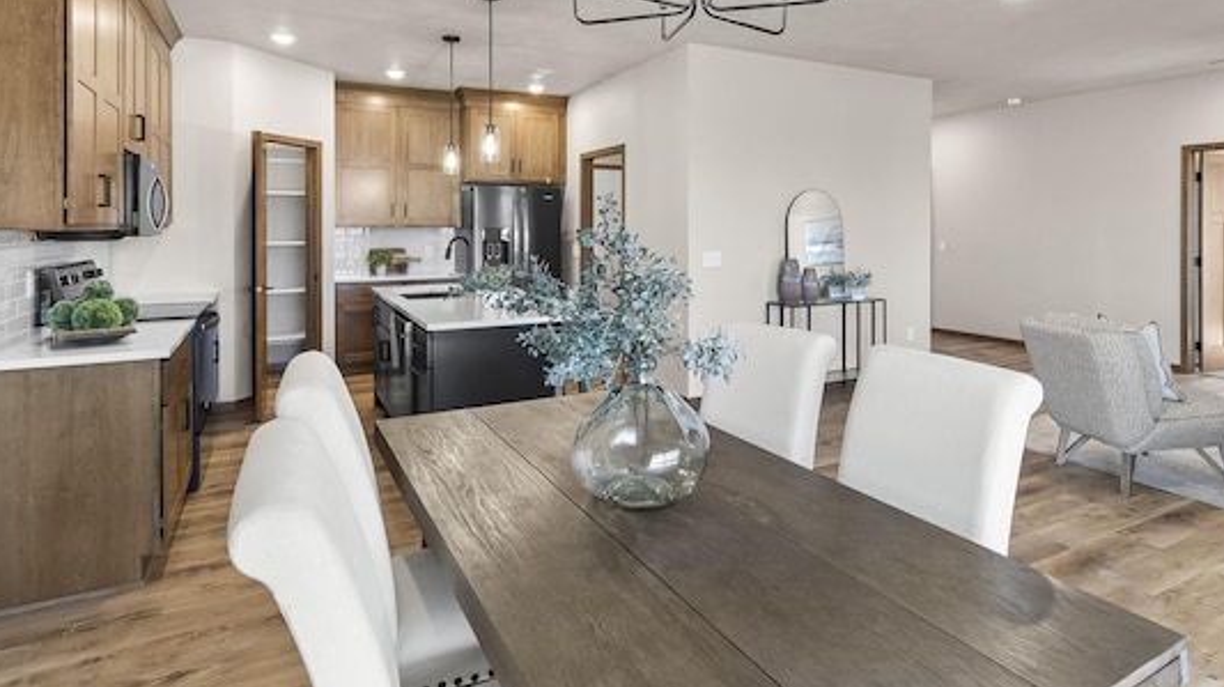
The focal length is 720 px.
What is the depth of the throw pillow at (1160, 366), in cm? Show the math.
Opposite edges: (1147, 323), (1174, 402)
True size ≈ 41.8 cm
Size in the image = √((1174 − 1147)² + (402 − 323)²) = 83 px
Distance from the camera = focal length × true size ÷ size in the image = 720 × 41.8 ÷ 83 = 362.6 cm
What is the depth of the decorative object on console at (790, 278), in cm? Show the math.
Opposite edges: (789, 257), (789, 304)
True size ≈ 35.2 cm
Size in the image = 304 − 257 = 47 px
Distance from the camera = focal length × true size ÷ size in the image = 720 × 35.2 ÷ 47 = 539.2 cm
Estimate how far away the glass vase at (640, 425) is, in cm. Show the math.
Opposite edges: (676, 393), (597, 500)
True size ≈ 27.8 cm
Size in the image = √((676 − 597)² + (500 − 393)²) = 133 px
Distance from the camera = focal length × true size ÷ size in the image = 720 × 27.8 ÷ 133 = 150.5 cm
